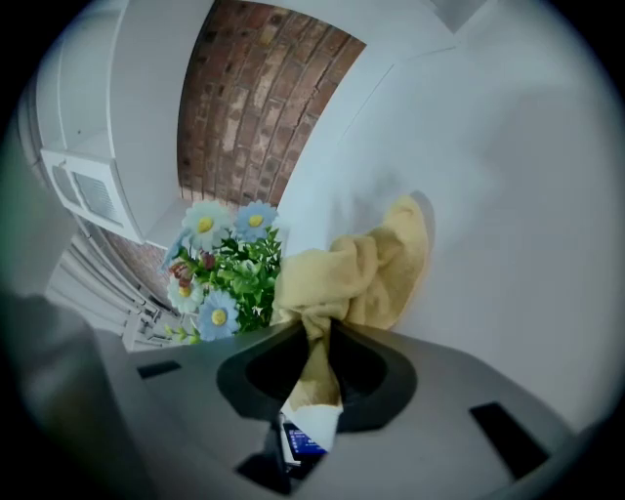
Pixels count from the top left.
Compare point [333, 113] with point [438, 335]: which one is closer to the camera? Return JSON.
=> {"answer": "point [438, 335]"}
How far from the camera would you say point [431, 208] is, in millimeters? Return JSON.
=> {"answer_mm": 113}
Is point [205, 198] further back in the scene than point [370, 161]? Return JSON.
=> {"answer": true}
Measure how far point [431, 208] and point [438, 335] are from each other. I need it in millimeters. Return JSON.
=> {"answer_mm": 106}
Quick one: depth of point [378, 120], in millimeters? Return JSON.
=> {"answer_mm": 218}
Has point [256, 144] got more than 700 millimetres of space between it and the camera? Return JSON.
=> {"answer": false}
